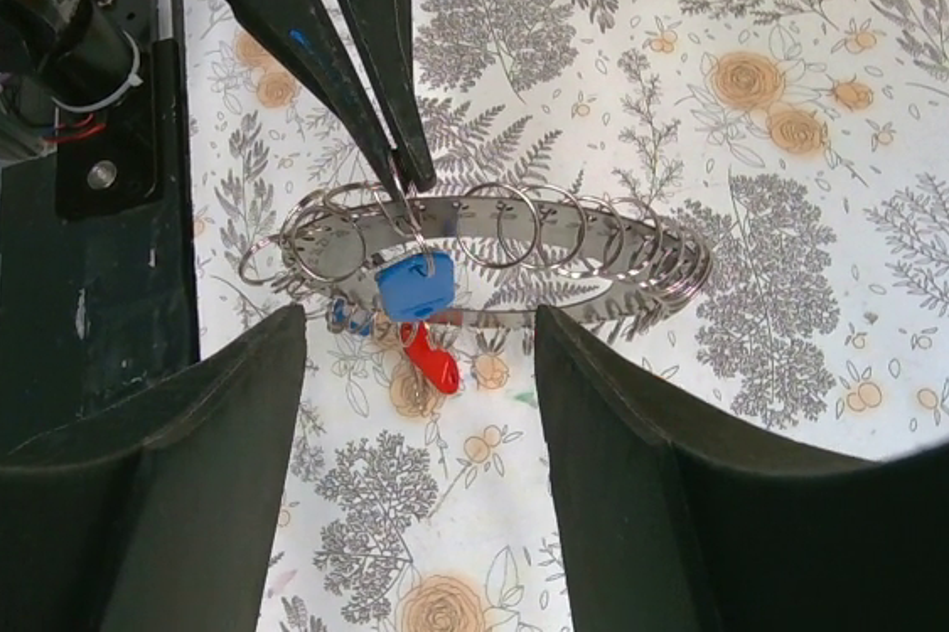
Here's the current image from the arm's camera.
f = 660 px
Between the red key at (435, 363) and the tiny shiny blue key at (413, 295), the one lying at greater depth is the red key.
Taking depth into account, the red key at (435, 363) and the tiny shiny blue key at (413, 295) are 14.9cm apart.
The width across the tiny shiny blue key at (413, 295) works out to 2.1cm.
